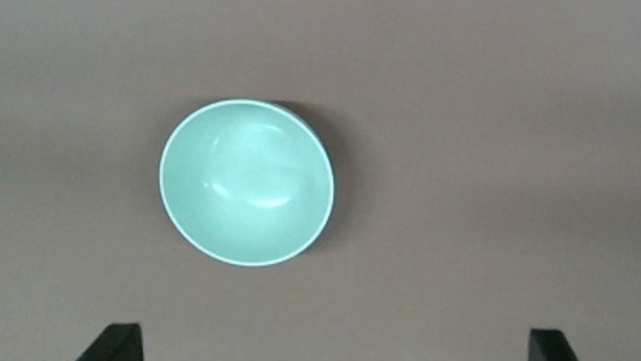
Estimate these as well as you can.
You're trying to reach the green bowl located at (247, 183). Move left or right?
I'm going with left.
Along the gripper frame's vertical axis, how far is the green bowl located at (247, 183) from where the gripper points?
Shift 53 millimeters down.
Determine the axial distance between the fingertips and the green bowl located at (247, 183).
390 millimeters or so.
